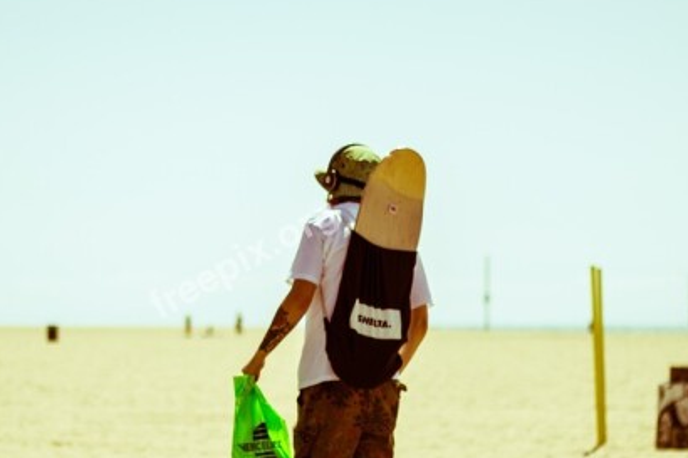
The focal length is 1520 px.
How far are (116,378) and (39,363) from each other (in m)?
9.35

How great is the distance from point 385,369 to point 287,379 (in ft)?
108

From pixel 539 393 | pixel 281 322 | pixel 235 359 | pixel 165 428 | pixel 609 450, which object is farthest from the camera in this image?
pixel 235 359

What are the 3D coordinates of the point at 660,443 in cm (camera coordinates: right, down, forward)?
(408, 277, 1961)

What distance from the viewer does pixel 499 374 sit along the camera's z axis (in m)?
42.9

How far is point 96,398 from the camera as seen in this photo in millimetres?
30954

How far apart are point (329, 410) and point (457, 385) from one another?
30980mm

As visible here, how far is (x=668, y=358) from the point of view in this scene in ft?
192

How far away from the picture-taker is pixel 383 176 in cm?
651

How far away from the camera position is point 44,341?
77.8m

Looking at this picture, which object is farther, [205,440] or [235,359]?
[235,359]

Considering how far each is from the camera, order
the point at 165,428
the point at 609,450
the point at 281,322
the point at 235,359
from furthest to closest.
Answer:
the point at 235,359 > the point at 165,428 > the point at 609,450 > the point at 281,322

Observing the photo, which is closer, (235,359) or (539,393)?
(539,393)

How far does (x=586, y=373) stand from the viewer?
43179 mm

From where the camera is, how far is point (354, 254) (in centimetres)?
644

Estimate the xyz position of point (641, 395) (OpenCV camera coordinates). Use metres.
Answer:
(6.23, 3.48, 31.90)

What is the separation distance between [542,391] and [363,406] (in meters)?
28.3

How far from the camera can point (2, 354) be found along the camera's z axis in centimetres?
5485

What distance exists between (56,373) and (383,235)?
35.9 meters

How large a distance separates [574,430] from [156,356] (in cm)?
3586

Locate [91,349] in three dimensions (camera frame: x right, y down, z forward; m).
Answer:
(-10.98, 5.24, 65.51)

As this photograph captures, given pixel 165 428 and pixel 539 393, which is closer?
pixel 165 428

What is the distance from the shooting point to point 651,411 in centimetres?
2669
